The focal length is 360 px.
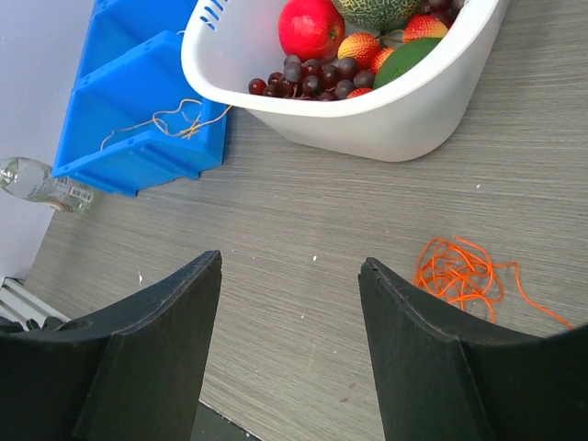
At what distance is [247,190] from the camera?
1.503 feet

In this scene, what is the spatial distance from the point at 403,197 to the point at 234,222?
0.687 ft

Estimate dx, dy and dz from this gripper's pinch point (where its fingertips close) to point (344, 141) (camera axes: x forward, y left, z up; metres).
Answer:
(0.183, -0.048, 0.091)

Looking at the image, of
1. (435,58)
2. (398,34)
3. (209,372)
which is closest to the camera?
(435,58)

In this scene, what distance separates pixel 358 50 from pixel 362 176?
0.124 m

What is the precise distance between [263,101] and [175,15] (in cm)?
41.9

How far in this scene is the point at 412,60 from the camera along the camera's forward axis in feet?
0.911

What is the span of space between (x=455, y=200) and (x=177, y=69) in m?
0.401

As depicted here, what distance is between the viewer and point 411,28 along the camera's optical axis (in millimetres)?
318

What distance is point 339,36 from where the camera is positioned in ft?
1.353

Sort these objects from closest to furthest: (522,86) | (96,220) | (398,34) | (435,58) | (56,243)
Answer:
(435,58) → (522,86) → (398,34) → (96,220) → (56,243)

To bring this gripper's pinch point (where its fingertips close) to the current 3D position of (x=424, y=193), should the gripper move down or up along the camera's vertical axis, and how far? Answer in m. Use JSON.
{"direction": "up", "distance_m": 0.044}

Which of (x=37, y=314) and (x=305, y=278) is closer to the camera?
(x=305, y=278)

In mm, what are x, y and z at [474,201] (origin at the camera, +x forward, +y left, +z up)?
(322, -161, 17)

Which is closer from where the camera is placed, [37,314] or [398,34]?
[398,34]

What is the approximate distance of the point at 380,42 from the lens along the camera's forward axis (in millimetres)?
388

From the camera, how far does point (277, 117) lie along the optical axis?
0.334m

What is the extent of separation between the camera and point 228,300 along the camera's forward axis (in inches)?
16.71

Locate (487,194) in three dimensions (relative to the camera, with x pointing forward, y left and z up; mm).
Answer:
(318, -171, 23)

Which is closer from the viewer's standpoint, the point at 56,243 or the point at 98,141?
the point at 98,141

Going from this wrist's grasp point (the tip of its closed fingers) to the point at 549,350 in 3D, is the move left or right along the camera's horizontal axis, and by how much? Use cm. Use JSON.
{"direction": "right", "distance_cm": 3.4}

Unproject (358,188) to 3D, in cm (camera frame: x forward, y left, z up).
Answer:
(38.2, -6.7, 3.3)

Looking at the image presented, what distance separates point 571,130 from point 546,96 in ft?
0.130

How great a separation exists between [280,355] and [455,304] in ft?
0.586

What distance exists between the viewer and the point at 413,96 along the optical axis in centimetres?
24.5

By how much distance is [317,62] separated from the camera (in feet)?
1.194

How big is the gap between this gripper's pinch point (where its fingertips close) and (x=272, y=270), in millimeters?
260
